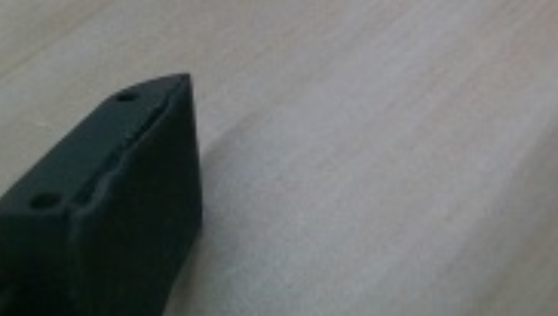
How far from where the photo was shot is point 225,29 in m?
0.12

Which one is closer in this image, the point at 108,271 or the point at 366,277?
the point at 108,271

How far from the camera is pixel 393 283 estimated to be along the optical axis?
4.04 inches

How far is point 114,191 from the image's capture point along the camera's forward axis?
0.231ft

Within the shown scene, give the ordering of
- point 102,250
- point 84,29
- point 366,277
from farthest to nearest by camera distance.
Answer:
point 84,29 > point 366,277 > point 102,250

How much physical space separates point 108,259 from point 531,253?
0.215 ft

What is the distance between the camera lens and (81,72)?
0.12 meters

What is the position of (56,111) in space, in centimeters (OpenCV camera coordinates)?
(-3.7, -0.8, 11.7)

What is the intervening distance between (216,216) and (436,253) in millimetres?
35

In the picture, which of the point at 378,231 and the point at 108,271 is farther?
the point at 378,231

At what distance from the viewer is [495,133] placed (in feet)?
0.36

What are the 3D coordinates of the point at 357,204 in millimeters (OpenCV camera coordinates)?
(13, 7, 108)

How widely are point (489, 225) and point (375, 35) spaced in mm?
40

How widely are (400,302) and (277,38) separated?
5.1 cm

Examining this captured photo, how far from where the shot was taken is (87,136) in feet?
0.25

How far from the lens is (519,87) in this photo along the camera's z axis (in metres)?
0.12

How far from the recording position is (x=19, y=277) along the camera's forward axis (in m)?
0.07

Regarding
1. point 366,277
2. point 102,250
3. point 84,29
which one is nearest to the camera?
point 102,250

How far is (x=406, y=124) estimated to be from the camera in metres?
0.11

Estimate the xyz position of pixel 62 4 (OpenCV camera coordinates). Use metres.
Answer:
(-0.039, -0.028, 0.125)

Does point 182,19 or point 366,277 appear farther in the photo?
point 182,19

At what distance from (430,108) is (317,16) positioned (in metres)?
0.03

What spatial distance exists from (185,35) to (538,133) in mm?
65
